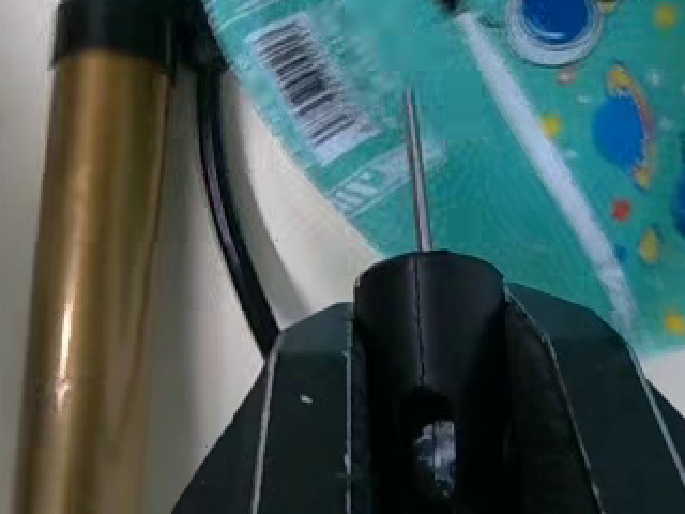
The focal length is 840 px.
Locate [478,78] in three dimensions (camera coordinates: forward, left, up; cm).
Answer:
(17.2, -2.8, 3.6)

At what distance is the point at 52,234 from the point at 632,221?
0.417 feet

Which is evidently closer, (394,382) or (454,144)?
(394,382)

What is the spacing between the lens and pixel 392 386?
0.085 metres

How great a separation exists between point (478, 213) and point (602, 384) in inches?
3.97

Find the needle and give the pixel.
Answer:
(416,176)

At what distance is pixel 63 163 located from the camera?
0.642 ft

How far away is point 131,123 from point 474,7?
3.20 inches

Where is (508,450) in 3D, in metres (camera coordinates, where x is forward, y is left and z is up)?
(0.083, -0.017, -0.019)

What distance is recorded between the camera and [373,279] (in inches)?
3.70

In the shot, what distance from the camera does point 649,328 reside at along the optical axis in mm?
154

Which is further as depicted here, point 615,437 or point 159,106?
point 159,106

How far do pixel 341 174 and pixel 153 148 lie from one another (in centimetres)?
5.3

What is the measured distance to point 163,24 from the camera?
20.0 centimetres

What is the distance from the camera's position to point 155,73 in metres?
0.198

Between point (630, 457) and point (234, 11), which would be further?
point (234, 11)

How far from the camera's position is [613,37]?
6.34 inches

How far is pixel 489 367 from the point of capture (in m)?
0.086
